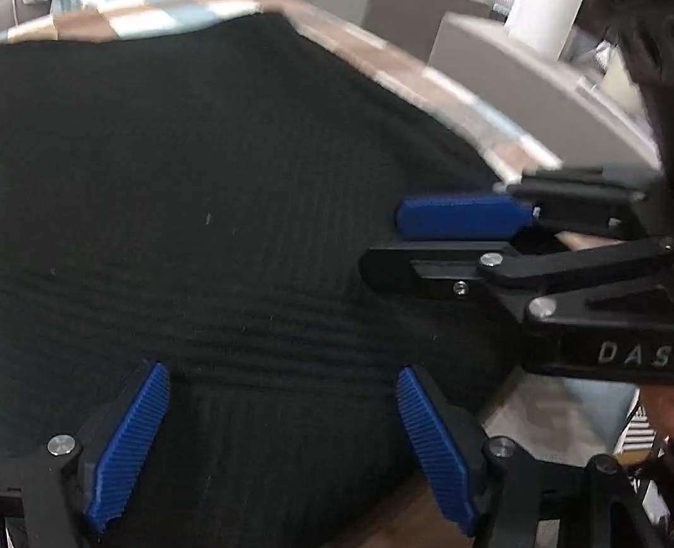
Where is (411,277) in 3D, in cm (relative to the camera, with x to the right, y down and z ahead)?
(2.6, 0.1, 13.7)

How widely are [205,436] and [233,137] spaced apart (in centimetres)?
15.9

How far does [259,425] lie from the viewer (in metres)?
0.12

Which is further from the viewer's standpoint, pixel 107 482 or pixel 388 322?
pixel 388 322

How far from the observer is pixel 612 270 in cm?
8.8

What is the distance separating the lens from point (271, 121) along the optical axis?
22.2 centimetres

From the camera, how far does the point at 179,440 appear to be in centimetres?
11.0

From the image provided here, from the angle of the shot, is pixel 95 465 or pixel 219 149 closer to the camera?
pixel 95 465

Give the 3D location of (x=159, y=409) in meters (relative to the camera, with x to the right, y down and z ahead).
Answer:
(-0.052, 0.041, 0.103)

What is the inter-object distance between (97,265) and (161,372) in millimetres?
65

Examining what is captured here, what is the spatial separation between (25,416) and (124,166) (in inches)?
5.16

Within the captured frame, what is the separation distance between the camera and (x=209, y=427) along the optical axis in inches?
4.56

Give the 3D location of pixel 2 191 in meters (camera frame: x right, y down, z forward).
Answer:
(-0.172, -0.044, 0.145)

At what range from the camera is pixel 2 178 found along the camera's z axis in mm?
149

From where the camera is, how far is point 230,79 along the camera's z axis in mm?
243

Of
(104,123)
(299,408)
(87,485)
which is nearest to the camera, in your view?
(87,485)

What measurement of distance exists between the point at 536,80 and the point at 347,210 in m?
0.39

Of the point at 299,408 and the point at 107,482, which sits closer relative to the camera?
the point at 107,482

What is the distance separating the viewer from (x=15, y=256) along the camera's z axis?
128 mm

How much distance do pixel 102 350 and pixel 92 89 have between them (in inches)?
7.74

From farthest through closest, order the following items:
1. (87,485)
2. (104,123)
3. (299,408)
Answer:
(104,123), (299,408), (87,485)

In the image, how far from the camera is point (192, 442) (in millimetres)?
111
